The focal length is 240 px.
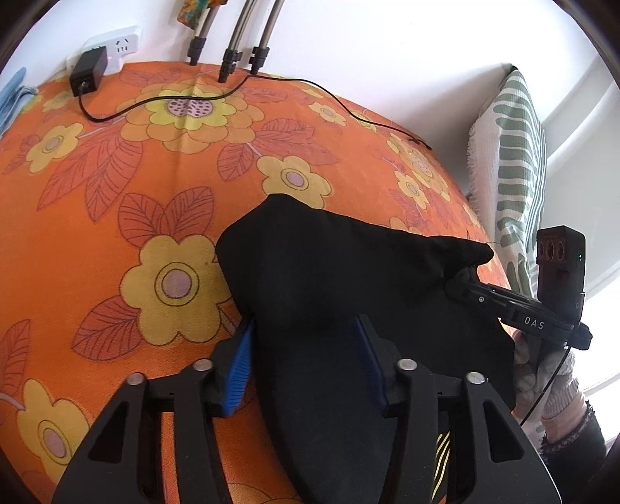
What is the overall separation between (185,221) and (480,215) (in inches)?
24.18

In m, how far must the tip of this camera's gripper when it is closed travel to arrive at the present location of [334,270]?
0.033

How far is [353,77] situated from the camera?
14.86 inches

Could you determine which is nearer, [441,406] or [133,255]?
[441,406]

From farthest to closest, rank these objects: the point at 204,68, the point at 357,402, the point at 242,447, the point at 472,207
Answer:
1. the point at 472,207
2. the point at 204,68
3. the point at 357,402
4. the point at 242,447

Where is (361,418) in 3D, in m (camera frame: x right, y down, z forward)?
(0.032, 0.091, 0.109)

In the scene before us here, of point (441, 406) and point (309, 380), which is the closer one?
point (441, 406)

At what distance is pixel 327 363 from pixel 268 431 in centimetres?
4.9

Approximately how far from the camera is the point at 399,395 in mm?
65

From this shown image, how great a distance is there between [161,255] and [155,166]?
79 mm

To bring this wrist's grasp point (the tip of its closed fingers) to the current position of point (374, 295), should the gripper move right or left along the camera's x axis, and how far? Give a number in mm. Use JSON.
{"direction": "right", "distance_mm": 45}

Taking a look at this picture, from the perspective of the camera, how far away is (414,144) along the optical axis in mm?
477

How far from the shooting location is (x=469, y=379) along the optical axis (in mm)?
61

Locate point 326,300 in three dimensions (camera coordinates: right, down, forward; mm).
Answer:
(11, 23, 126)

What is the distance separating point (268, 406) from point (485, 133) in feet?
2.313

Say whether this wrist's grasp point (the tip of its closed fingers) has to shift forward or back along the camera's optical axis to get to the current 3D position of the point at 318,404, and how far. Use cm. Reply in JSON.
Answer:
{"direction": "back", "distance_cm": 2.5}

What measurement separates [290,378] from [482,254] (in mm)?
198

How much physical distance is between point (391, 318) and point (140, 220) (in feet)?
0.597

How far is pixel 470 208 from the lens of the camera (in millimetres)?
464

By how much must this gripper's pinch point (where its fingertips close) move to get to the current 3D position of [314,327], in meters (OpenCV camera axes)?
(0.005, 0.001, -0.012)

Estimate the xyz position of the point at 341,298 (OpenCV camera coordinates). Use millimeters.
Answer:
(21, 23, 133)

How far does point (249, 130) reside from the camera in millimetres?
218

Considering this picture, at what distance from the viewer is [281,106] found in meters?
0.276

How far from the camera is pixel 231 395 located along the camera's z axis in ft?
0.228

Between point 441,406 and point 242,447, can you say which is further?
point 242,447

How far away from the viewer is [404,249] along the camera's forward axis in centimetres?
18.4

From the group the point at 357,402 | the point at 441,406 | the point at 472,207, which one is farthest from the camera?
the point at 472,207
